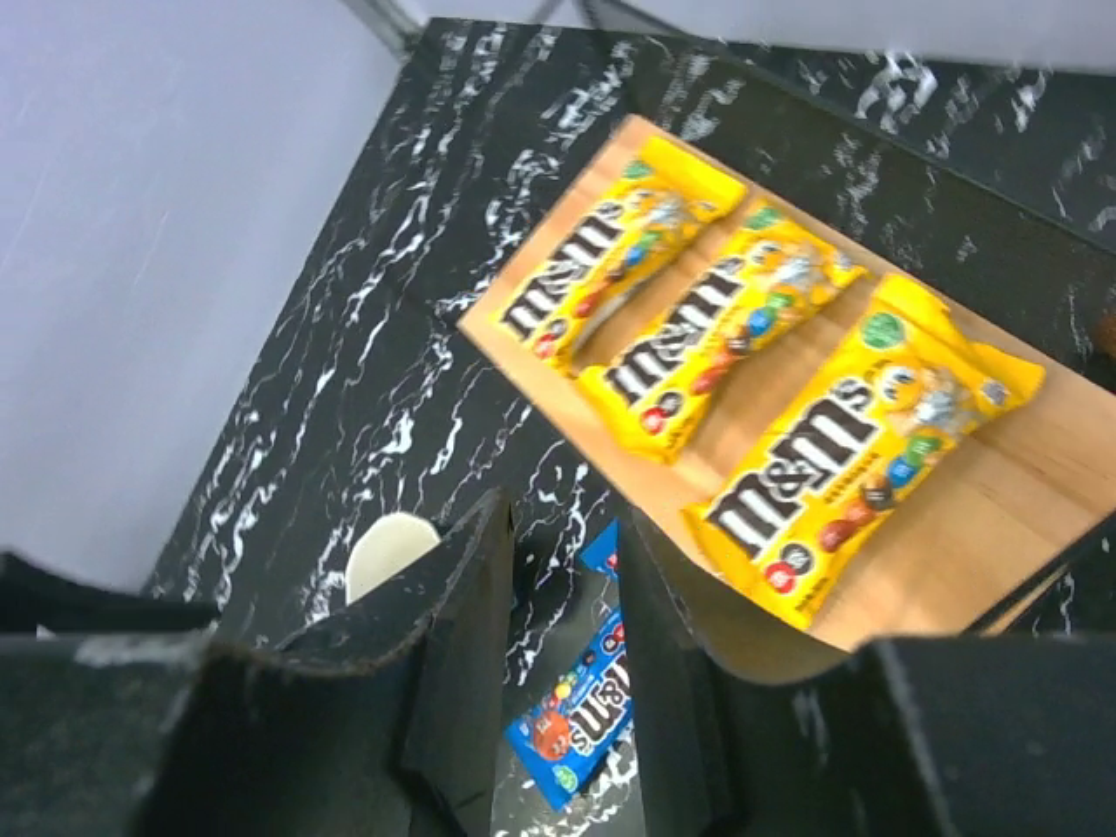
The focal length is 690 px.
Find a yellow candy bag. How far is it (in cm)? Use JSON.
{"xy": [773, 274], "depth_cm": 27.9}
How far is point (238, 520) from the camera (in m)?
0.681
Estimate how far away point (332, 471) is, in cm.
63.7
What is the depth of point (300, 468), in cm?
65.7
